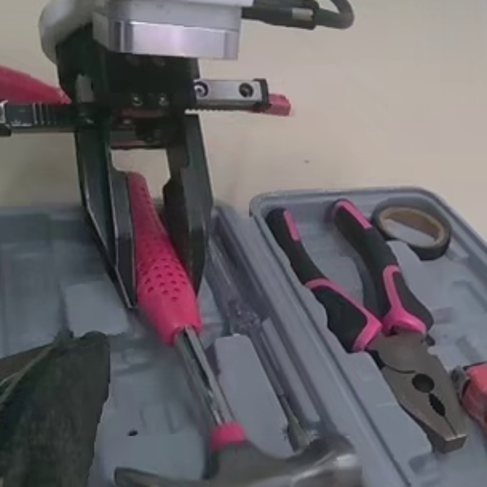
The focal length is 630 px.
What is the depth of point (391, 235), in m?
0.34
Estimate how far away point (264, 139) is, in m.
0.42
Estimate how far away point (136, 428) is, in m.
0.21
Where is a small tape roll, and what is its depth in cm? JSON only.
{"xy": [430, 225], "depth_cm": 35.1}
